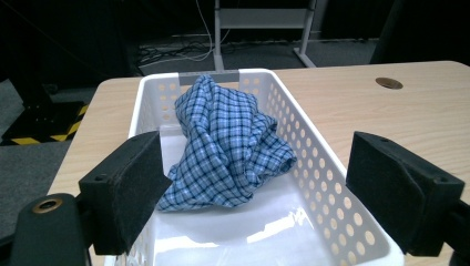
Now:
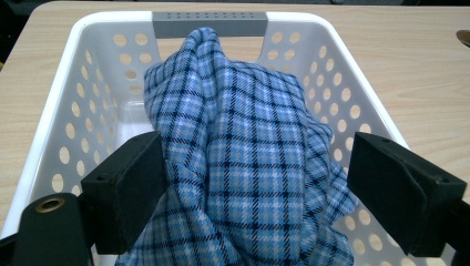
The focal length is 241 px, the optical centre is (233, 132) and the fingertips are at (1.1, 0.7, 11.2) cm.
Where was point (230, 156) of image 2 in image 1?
[218, 125]
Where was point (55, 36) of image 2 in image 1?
[114, 96]
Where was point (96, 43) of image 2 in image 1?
[150, 90]
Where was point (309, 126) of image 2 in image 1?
[257, 115]
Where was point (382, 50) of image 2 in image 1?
[325, 92]
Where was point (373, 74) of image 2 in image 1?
[317, 105]
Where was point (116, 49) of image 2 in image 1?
[159, 93]
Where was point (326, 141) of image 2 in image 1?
[266, 123]
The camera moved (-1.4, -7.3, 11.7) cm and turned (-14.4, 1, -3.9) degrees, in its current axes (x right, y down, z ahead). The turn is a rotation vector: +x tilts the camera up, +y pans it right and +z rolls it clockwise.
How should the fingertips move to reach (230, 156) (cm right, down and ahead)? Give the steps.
Match in image 1: (218, 125)
Lens distortion: small
With the camera's turn undone = (218, 125) rotated by (14.4, -1, 3.9) degrees = (216, 61)
Parallax in y = 61 − 156 = -95 px
Pixels from centre = 61 − 132 = -71 px
Depth = (focal length × move down − pixels from centre × move ahead) ÷ parallax = (241 × (-7.3) − (-71) × 11.7) ÷ (-95) = (-1759.3 − (-830.7)) ÷ (-95) = -928.6 ÷ (-95) = 9.8 cm
Right of the camera = (x − centre x) × depth ÷ focal length = (230 − 233) × 9.8 ÷ 241 = -0.1 cm
Down from the camera = (y − centre y) × depth ÷ focal length = (156 − 132) × 9.8 ÷ 241 = 1.0 cm
Offset = (right, down, depth) − fingertips = (-0.1, 1.0, 9.8) − (1.1, 0.7, 11.2) = (-1.2, 0.3, -1.4) cm
Between the fingers? yes
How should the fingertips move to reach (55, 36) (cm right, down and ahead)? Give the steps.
Match in image 1: (114, 96)
Lens distortion: small
With the camera's turn undone = (114, 96) rotated by (14.4, -1, 3.9) degrees = (104, 20)
Parallax in x = 104 − 55 = 49 px
Pixels from centre = 104 − 233 = -129 px
Depth = (focal length × move right − pixels from centre × move ahead) ÷ parallax = (241 × (-1.4) − (-129) × 11.7) ÷ 49 = (-337.4 − (-1509.3)) ÷ 49 = 1171.9 ÷ 49 = 23.9 cm
Right of the camera ≈ -17.9 cm
Down from the camera ≈ -9.7 cm
Offset = (right, down, depth) − fingertips = (-17.9, -9.7, 23.9) − (1.1, 0.7, 11.2) = (-19.0, -10.4, 12.7) cm
Between the fingers? no
